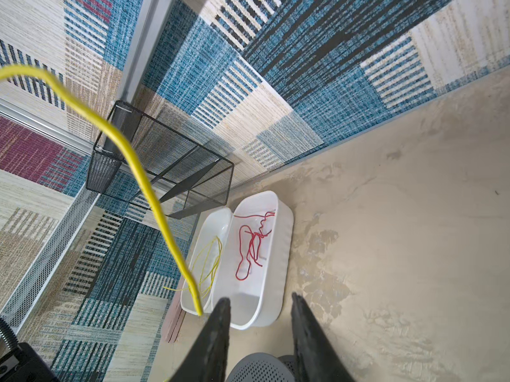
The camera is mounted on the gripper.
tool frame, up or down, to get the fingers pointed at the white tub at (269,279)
down

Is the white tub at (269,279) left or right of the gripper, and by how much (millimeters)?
18 mm right

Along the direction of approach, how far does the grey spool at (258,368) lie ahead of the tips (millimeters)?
approximately 98 mm

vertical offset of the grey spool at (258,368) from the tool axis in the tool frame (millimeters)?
252 mm down

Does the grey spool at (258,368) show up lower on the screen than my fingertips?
yes

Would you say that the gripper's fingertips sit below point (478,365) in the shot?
no

